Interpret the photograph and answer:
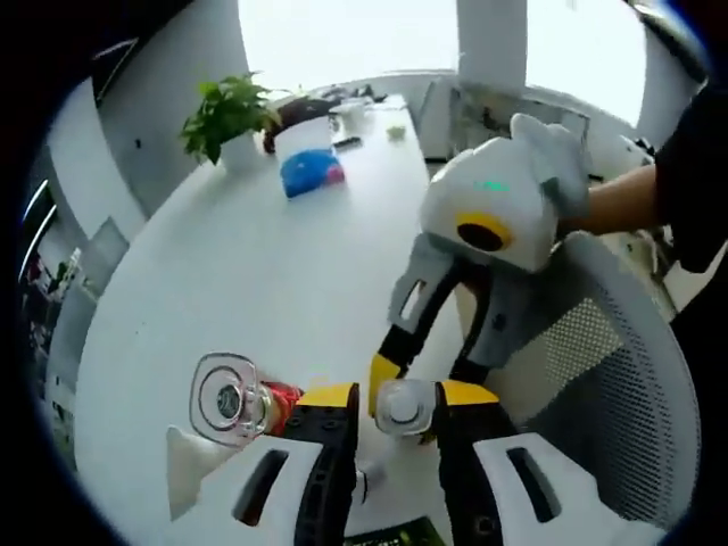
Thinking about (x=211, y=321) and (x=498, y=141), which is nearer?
(x=498, y=141)

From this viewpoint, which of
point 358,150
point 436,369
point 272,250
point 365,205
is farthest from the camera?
point 358,150

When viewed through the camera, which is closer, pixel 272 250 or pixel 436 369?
pixel 436 369

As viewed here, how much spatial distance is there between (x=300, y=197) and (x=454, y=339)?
1.325 feet

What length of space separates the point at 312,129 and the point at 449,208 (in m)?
0.46

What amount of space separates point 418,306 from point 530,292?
0.07 meters

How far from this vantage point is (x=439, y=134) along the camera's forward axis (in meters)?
1.79

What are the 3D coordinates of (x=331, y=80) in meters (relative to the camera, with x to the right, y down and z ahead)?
(-0.456, -1.612, 1.409)

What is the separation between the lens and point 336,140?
2.164 feet

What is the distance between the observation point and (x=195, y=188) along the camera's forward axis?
67.8cm

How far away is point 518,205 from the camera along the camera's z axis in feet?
0.27

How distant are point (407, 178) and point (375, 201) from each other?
0.335 ft

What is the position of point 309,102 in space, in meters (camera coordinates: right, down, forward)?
(-0.345, -0.782, 0.813)

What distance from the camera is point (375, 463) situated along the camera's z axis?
0.17 m

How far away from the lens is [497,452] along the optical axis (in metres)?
0.05

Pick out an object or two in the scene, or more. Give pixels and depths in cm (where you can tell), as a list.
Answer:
- clear-capped bottle (404,406)
- red-collared bottle (233,398): 7.3 cm
- mesh chair (614,375)
- white desk (261,261): 35.1 cm
- plant (229,108): 47.1 cm

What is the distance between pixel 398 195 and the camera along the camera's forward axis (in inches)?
16.43

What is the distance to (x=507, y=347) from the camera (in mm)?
130
